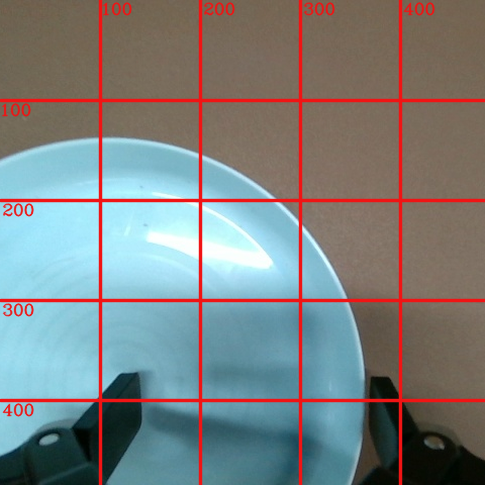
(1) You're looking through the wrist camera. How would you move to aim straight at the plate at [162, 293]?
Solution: Roughly 3.8 cm to the left and 4.0 cm up.
